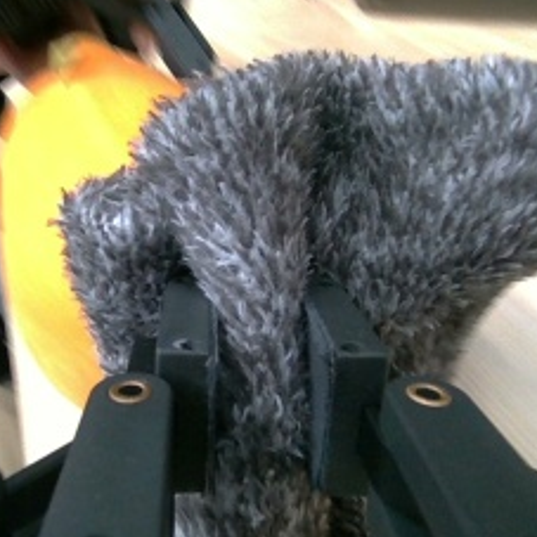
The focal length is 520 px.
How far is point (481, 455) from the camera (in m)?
0.055
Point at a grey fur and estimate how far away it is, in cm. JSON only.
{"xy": [372, 176], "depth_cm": 8.3}
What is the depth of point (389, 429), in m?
0.064
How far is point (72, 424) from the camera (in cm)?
21.6
